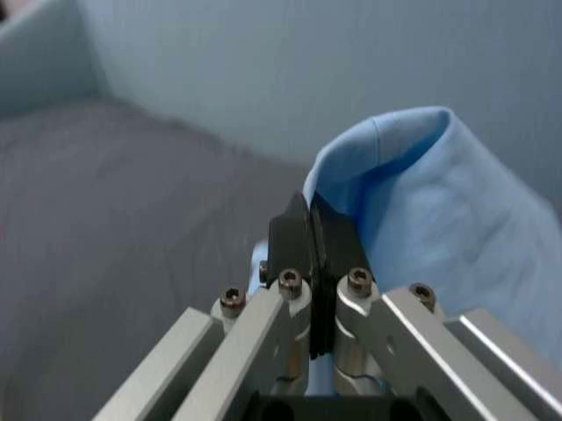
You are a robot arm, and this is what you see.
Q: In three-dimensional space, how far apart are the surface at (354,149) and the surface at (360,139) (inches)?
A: 0.2 in
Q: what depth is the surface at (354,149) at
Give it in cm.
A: 14.0 cm
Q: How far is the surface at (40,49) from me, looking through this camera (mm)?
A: 987 mm
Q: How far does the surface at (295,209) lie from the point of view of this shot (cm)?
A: 13.2 cm
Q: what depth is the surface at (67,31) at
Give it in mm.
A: 1045 mm
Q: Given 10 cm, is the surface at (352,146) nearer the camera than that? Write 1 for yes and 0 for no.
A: 0
